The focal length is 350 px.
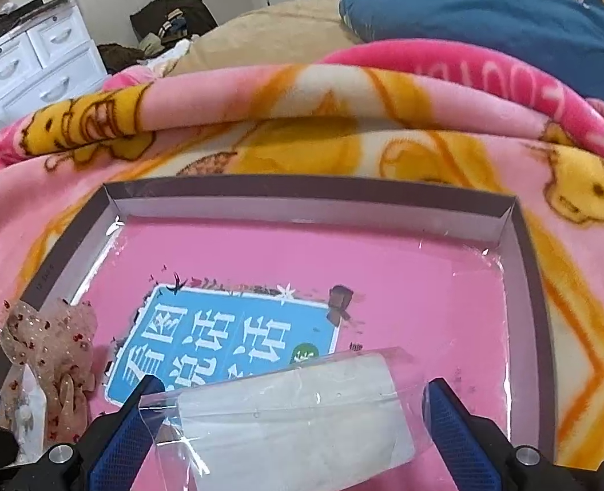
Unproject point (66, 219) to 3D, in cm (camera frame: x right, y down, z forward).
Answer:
(-23.1, -3.3, 29.1)

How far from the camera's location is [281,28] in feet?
2.49

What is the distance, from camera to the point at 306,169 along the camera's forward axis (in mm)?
276

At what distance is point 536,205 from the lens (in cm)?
21.6

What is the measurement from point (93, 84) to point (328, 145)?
1.38 m

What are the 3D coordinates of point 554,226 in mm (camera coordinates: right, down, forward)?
(178, -19, 201)

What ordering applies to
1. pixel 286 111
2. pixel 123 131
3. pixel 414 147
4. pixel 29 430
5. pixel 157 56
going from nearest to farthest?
1. pixel 29 430
2. pixel 414 147
3. pixel 286 111
4. pixel 123 131
5. pixel 157 56

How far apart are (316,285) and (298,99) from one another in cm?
17.8

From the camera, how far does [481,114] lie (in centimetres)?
26.4

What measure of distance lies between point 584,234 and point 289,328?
0.710 feet

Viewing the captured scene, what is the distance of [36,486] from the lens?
0.05 meters

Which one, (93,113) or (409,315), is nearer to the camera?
(409,315)

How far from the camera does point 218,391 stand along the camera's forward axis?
0.09 meters

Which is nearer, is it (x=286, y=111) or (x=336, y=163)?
(x=336, y=163)

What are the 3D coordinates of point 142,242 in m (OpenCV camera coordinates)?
(-0.122, -0.004, 0.250)

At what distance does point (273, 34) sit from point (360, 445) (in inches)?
33.32

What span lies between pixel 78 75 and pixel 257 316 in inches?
57.52

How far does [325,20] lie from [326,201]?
78.3cm

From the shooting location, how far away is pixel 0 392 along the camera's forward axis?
151mm

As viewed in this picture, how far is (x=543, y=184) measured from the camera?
0.23 m

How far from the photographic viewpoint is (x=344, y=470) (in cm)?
8.6

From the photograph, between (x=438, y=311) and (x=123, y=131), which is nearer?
(x=438, y=311)

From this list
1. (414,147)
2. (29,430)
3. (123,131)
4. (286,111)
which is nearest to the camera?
(29,430)
